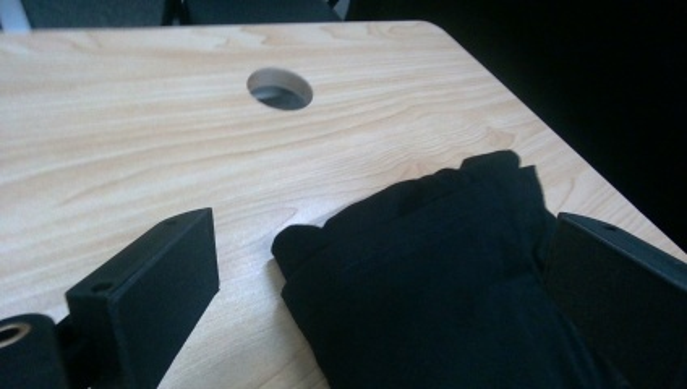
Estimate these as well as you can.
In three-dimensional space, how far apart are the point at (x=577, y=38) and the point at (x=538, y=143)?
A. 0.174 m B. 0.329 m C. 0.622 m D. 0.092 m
C.
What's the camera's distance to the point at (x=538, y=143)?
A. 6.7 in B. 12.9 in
B.
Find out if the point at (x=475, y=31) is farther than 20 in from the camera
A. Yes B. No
A.
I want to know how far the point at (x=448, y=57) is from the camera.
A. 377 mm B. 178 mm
A.
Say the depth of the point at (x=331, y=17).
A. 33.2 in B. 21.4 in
A.
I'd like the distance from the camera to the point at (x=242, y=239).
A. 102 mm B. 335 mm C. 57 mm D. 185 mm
D.
